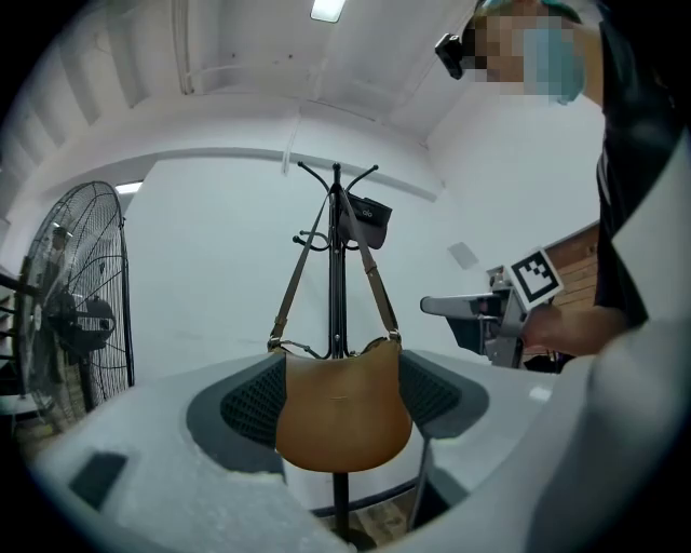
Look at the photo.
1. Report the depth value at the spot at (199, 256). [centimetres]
About 60.8 centimetres.
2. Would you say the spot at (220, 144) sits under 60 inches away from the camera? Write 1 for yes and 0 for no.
1
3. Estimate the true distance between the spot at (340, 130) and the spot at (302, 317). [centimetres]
About 152.6 centimetres.
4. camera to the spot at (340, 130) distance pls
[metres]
About 1.145 metres.
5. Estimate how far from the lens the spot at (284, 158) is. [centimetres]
About 86.9 centimetres.
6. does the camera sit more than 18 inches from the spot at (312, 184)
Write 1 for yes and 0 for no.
1
